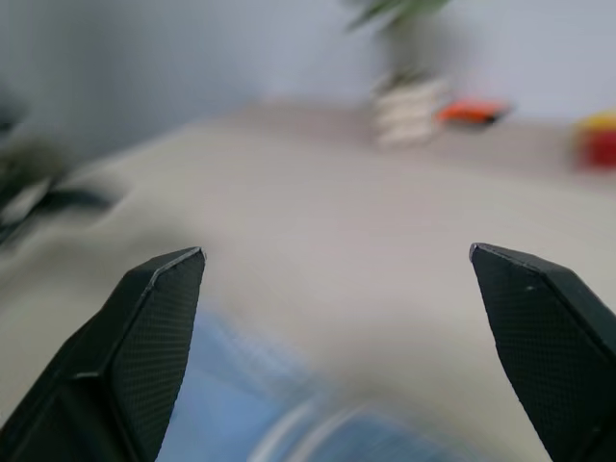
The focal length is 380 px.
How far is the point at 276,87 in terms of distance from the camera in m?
0.840

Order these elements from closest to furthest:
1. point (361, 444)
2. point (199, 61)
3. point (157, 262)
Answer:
point (157, 262)
point (361, 444)
point (199, 61)

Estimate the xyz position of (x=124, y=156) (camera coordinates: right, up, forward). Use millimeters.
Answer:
(-352, 144, 734)

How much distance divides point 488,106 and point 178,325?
0.641m

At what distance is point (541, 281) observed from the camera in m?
0.072

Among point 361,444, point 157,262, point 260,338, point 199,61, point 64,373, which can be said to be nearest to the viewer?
point 64,373

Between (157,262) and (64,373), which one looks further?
(157,262)

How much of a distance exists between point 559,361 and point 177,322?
0.243ft

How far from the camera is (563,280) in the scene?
71 mm

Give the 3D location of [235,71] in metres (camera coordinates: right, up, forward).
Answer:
(-0.161, 0.365, 0.868)

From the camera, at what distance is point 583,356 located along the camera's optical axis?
0.061 m

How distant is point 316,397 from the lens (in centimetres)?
22.7

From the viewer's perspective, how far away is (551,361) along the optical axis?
0.069 m

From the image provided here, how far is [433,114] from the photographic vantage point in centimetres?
57.8

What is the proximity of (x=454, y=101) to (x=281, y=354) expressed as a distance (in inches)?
21.21

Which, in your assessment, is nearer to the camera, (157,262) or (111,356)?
(111,356)

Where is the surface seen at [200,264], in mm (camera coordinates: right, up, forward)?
(-28, -9, 100)

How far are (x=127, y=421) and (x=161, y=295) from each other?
0.88 inches

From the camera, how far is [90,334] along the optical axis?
6.1cm

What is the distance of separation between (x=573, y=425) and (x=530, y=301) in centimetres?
2.2

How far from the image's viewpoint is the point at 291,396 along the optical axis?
0.229 metres

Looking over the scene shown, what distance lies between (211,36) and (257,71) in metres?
0.138
